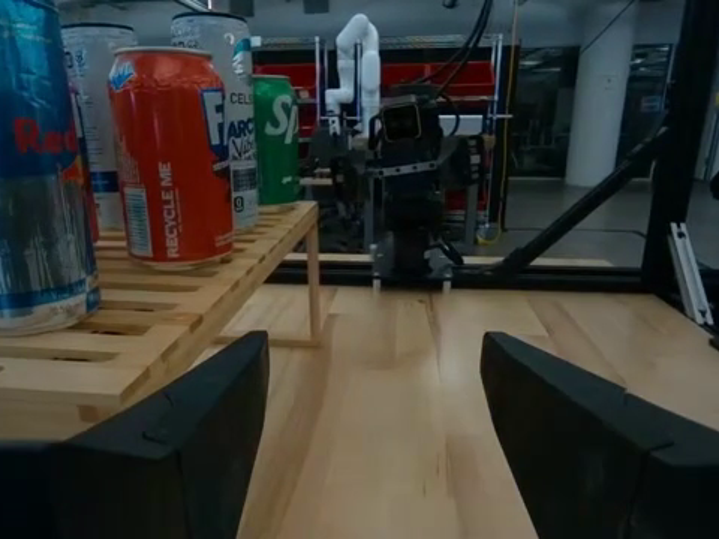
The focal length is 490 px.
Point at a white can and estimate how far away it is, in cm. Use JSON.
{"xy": [213, 32], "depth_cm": 33.1}
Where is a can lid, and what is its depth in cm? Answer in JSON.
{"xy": [177, 51], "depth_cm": 25.5}
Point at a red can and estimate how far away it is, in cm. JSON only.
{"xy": [167, 95], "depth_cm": 25.3}
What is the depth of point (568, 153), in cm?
493.8
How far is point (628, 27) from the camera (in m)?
4.520
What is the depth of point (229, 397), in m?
0.075
